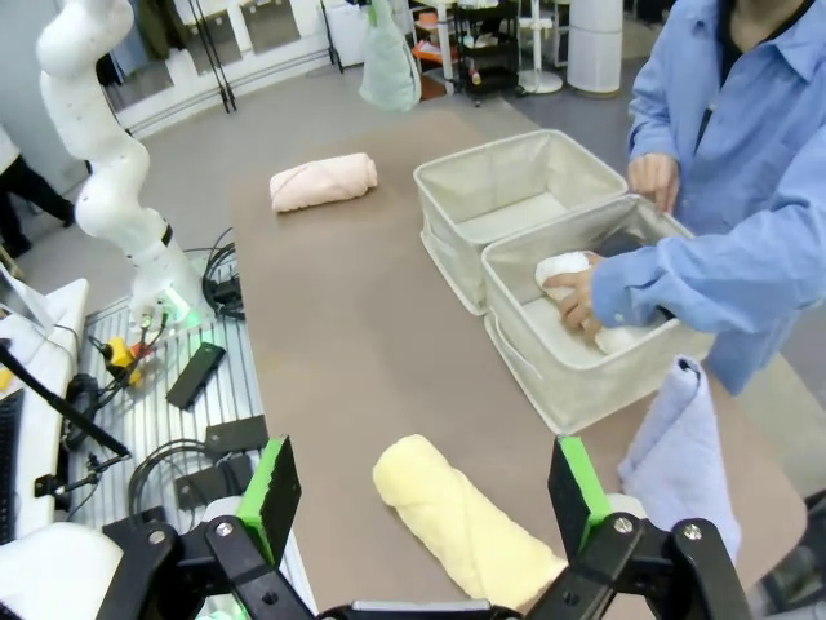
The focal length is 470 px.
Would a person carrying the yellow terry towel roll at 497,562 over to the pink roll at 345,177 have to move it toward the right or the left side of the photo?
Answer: Left
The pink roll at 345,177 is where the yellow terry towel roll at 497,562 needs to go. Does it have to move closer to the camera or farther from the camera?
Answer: Farther
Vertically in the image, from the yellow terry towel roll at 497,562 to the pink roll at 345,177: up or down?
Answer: Up
